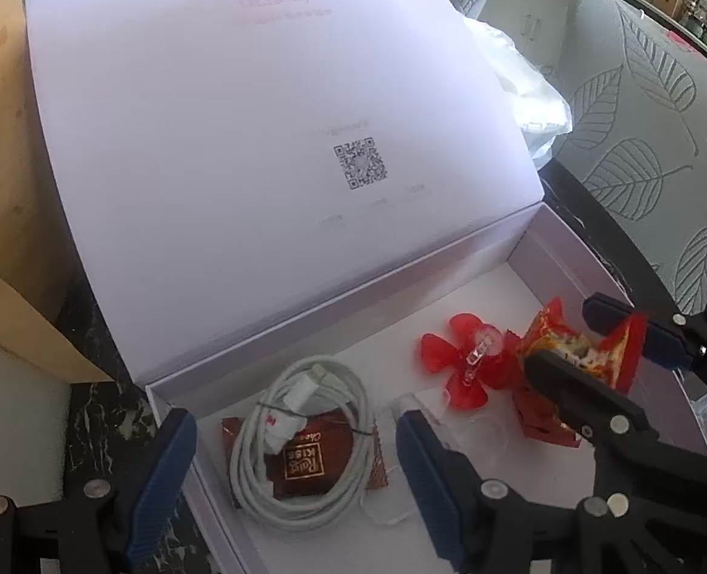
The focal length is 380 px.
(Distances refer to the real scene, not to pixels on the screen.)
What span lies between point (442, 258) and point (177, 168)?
0.394 ft

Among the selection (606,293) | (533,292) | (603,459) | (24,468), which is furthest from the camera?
(533,292)

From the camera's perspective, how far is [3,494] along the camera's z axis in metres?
0.091

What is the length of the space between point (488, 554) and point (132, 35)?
7.97 inches

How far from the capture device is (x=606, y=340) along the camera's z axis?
12.7 cm

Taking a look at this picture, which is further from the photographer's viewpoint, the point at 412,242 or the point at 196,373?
the point at 412,242

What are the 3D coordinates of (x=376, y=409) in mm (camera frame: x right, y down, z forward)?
(12, 59, 175)

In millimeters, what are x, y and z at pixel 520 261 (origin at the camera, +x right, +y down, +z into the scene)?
(110, -18, 228)

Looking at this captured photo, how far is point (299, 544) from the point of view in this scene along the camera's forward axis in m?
0.137

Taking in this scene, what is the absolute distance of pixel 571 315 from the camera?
0.669 feet

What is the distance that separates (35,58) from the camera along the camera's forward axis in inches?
3.61

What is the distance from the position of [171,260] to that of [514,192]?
16.9cm

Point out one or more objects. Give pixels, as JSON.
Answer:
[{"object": "white box", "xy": [542, 299]}]

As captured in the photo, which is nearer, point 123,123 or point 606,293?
point 123,123

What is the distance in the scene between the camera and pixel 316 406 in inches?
6.14

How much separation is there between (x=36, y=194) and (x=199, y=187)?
0.100 m

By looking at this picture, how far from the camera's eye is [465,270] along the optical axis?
20.4cm

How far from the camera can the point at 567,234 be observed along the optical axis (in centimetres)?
18.8
